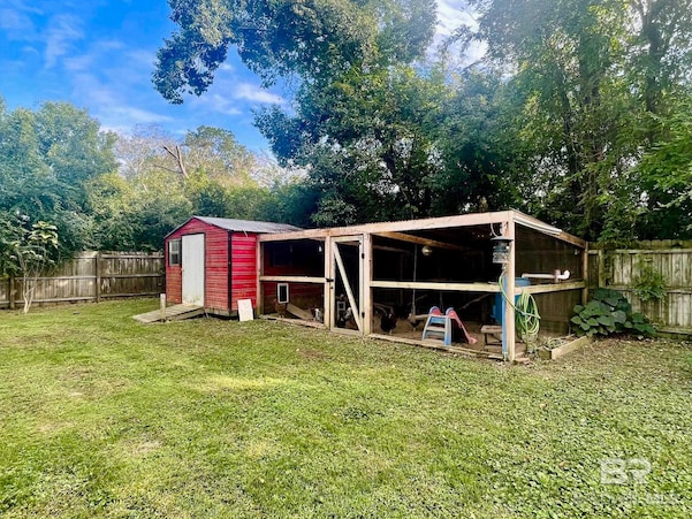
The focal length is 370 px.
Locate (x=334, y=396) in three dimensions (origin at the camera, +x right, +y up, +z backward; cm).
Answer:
(-11, -134, -362)

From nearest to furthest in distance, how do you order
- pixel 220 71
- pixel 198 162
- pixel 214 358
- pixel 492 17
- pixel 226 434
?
pixel 226 434
pixel 214 358
pixel 492 17
pixel 220 71
pixel 198 162

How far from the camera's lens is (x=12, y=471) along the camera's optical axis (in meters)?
2.36

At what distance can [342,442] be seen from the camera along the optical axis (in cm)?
270

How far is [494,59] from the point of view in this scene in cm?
932

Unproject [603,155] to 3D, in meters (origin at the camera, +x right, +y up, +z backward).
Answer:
(5.32, 2.14, -7.59)

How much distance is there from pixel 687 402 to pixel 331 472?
3.46m

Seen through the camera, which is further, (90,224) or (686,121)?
(90,224)

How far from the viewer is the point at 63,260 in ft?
34.3

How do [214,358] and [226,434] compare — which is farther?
[214,358]

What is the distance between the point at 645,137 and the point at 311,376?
7.28 meters

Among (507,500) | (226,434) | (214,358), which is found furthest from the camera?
(214,358)

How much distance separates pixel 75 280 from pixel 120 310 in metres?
2.30

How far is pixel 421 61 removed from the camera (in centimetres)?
1267

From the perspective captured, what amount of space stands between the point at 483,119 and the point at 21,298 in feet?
41.4

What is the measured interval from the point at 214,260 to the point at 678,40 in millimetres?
10159

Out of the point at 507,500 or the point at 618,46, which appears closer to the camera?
the point at 507,500

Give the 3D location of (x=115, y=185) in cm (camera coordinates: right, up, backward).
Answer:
(-814, 261, -1317)

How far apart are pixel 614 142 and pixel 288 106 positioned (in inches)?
396

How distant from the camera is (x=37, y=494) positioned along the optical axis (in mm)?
2134

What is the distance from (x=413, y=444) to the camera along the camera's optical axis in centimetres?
265

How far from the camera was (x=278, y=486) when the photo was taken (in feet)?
7.18

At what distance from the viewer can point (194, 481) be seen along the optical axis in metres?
2.24
